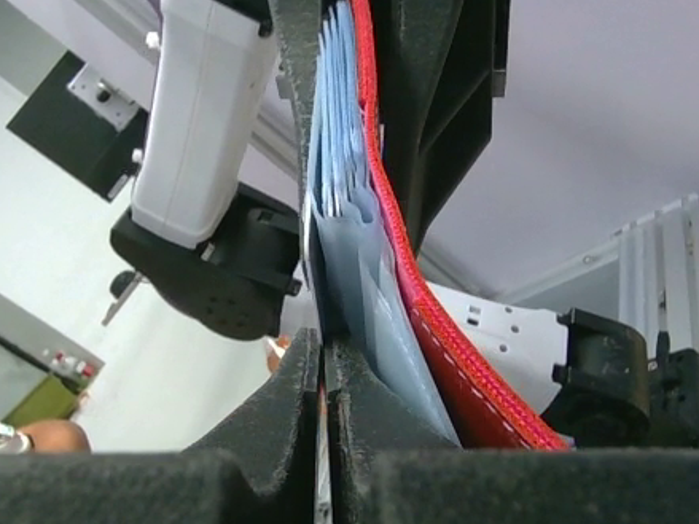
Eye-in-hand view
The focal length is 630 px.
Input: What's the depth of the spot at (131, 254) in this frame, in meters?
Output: It's roughly 0.409 meters from the lens.
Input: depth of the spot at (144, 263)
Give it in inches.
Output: I'd say 16.3 inches.
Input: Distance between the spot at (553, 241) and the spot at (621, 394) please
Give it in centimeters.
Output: ~35.5 centimeters
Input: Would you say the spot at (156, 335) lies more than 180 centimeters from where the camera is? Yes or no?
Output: yes
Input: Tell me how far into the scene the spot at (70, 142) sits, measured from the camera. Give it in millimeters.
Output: It's 1132 millimeters away.
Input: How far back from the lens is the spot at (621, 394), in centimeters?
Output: 41.7 centimeters.
